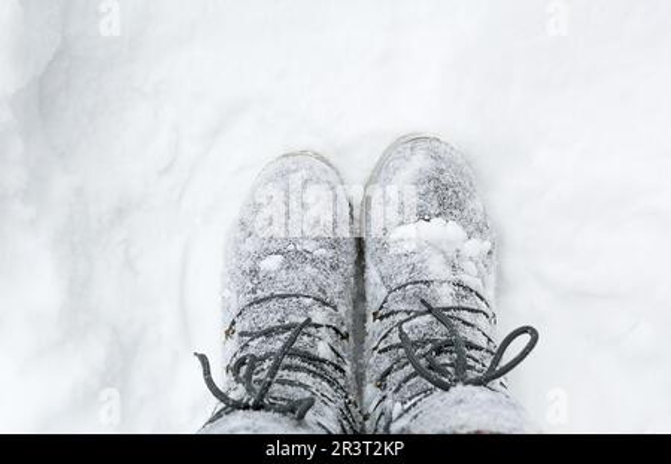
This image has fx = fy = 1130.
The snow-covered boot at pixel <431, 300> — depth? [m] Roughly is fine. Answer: About 0.89 meters
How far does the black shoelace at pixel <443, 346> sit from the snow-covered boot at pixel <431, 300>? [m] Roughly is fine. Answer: About 0.06 meters
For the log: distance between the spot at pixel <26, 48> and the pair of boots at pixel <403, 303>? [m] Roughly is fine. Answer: About 0.35 meters
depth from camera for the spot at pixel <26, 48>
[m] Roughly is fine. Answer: About 0.86 meters
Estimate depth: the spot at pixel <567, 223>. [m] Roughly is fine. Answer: About 0.93 meters
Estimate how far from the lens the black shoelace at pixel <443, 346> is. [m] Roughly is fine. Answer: About 0.84 meters
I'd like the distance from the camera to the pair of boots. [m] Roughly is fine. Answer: About 0.90 meters
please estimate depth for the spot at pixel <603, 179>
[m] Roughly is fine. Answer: About 0.92 meters
